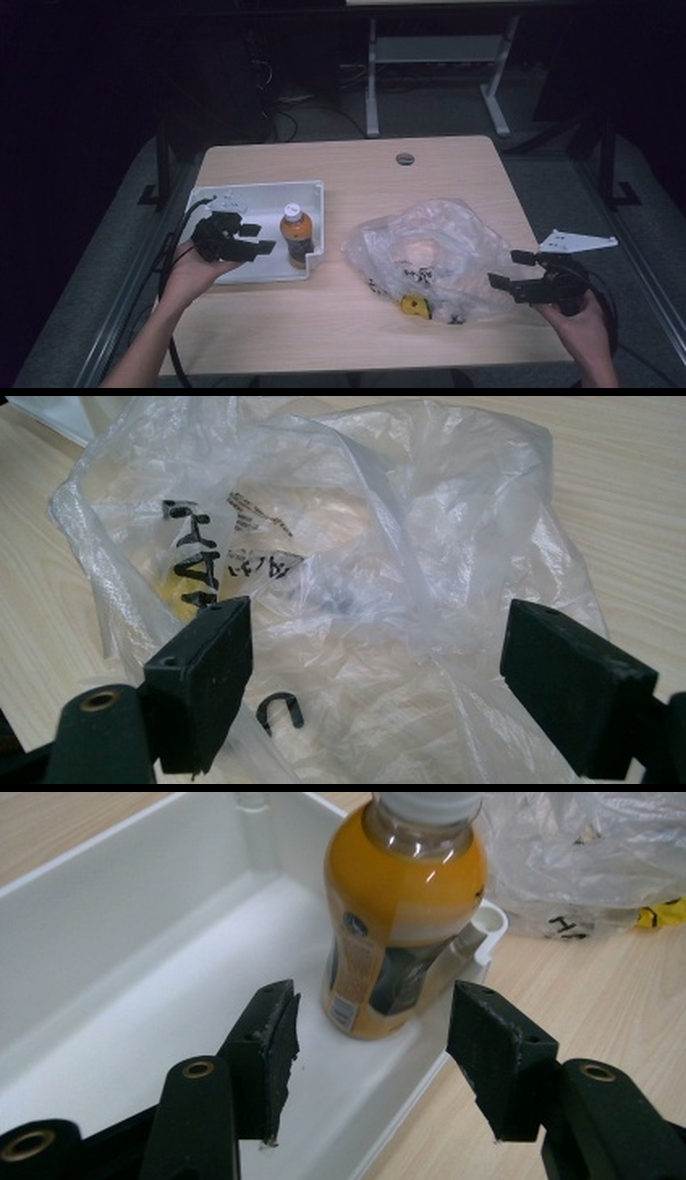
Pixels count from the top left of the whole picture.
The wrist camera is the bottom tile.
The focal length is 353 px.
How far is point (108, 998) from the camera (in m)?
0.23
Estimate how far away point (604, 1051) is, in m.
0.23
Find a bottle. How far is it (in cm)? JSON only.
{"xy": [400, 914], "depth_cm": 11.1}
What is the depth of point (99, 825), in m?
0.30
